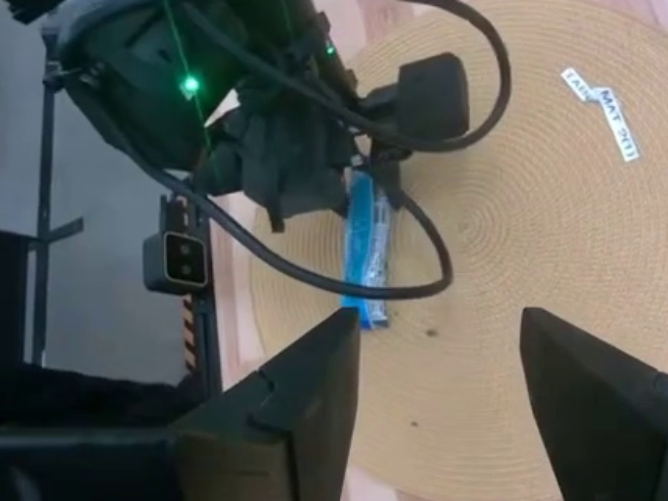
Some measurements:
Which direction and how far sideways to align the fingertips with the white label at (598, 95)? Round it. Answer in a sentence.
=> To line the gripper up with the white label at (598, 95), it needs to move 0.13 meters right.
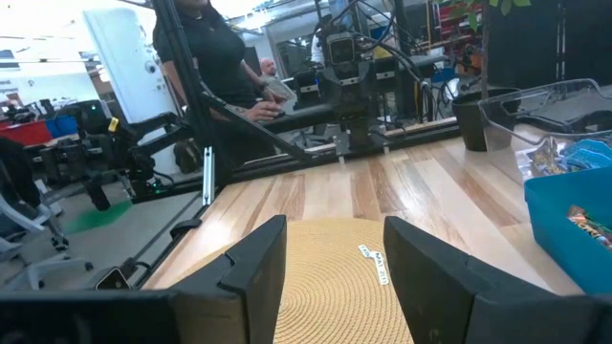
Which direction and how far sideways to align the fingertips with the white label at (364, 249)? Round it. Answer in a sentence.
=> To line the gripper up with the white label at (364, 249), it needs to move 0.06 meters right.
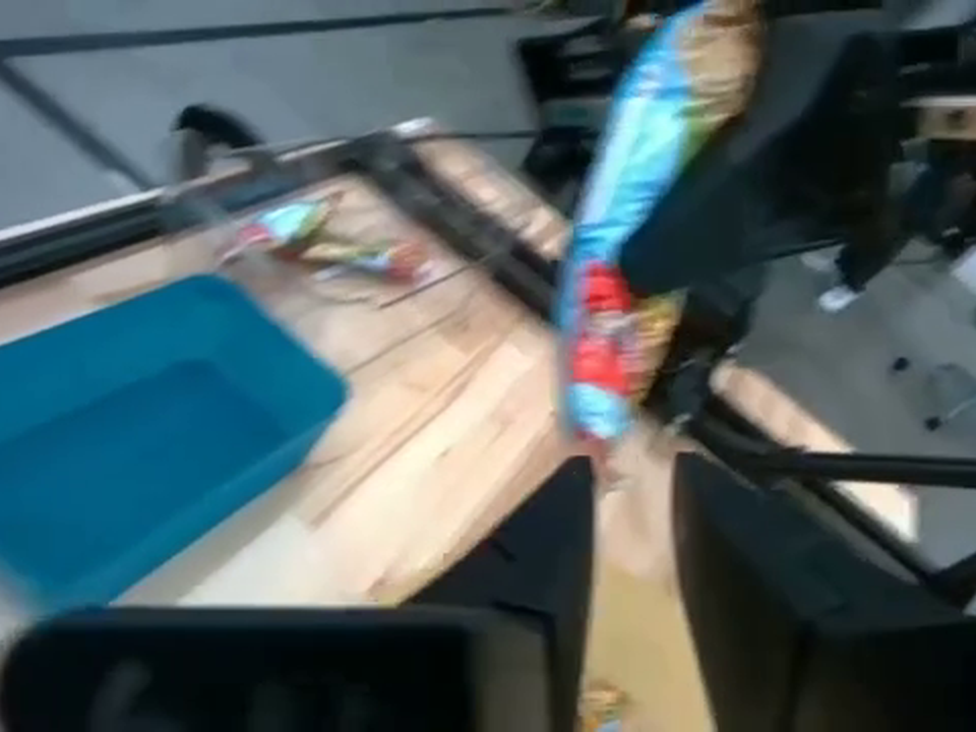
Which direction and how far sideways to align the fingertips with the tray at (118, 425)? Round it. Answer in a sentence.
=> To line the gripper up with the tray at (118, 425), it needs to move 0.29 meters left.
